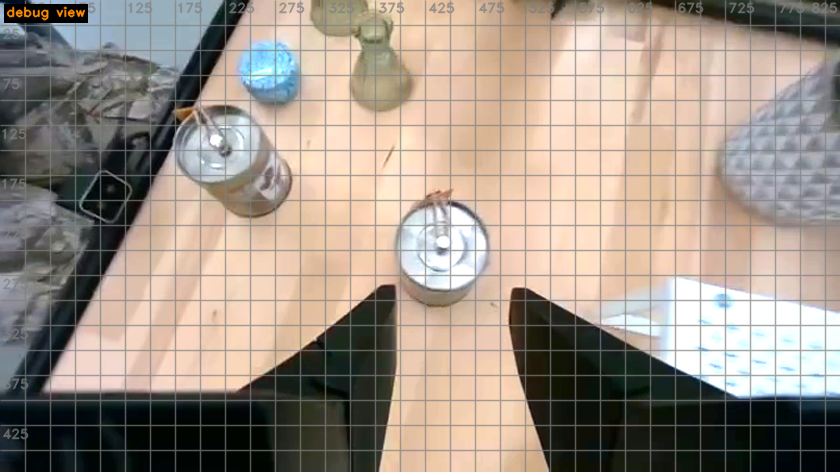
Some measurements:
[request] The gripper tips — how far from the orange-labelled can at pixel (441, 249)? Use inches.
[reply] 8.7
